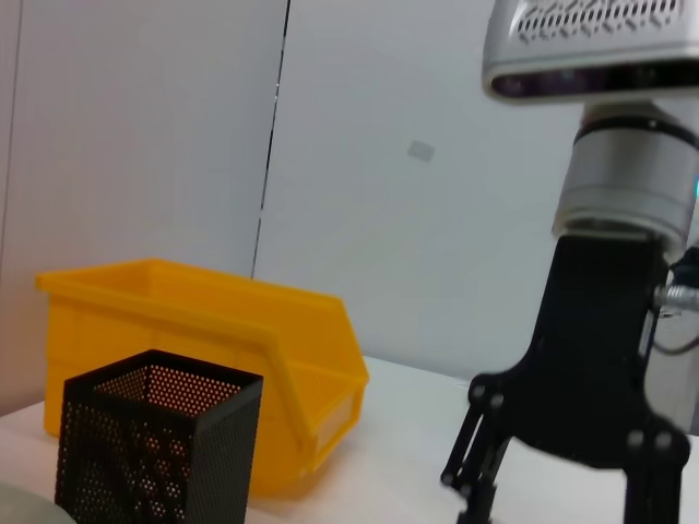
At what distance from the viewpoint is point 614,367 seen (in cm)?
26.4

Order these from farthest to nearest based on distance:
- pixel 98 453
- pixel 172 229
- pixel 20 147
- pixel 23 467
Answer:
pixel 172 229 → pixel 20 147 → pixel 23 467 → pixel 98 453

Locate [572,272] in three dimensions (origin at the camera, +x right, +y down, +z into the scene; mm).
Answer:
(96, 3, 279)

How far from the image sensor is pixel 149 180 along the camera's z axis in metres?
0.64

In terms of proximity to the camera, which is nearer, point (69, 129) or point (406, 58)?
point (69, 129)

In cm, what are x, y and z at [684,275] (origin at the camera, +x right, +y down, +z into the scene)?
(91.8, 3.0, 180.4)

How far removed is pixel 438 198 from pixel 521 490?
37.9 centimetres

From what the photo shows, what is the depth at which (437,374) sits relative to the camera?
798 mm

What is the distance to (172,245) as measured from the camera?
27.55 inches

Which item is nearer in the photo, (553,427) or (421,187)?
(553,427)

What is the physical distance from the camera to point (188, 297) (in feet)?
1.87

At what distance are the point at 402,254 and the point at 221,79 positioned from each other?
295 mm

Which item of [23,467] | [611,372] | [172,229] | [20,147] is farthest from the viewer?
[172,229]

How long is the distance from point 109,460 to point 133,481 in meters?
0.01

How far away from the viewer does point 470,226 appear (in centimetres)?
79.3

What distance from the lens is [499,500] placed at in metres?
0.50

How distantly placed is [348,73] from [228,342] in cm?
48.9

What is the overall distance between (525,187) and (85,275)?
496 mm

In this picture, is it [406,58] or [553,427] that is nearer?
[553,427]

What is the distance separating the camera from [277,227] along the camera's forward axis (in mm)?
863

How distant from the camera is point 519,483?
53.5 centimetres

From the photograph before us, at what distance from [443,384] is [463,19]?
42.2 centimetres

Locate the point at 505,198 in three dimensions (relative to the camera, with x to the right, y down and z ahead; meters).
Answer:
(0.190, -0.078, 0.779)
